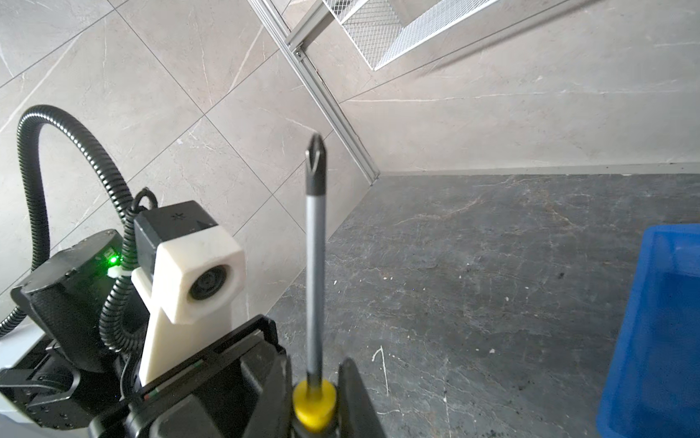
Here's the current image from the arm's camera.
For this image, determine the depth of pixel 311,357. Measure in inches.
Around 2.9 inches.
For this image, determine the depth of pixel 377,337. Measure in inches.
Around 18.3 inches.
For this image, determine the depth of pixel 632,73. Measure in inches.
Around 14.6 inches.
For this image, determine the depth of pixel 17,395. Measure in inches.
Around 6.6 inches.
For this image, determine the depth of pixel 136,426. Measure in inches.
Around 4.3 inches.
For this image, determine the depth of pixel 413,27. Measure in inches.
Around 18.2 inches.
